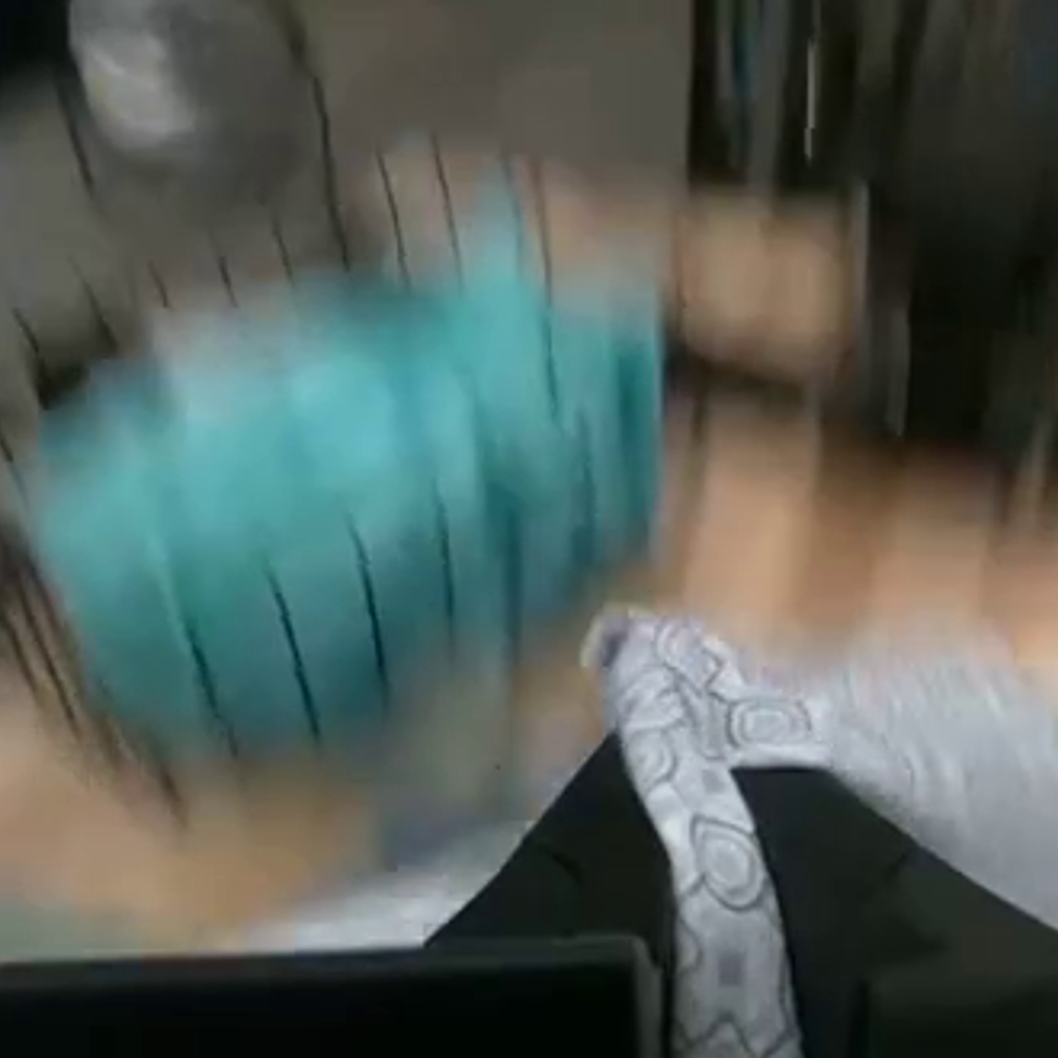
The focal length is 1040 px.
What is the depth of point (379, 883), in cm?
35.9
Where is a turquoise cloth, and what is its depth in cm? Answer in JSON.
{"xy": [351, 492], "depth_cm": 36.5}
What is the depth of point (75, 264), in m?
2.31
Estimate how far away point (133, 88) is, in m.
2.33
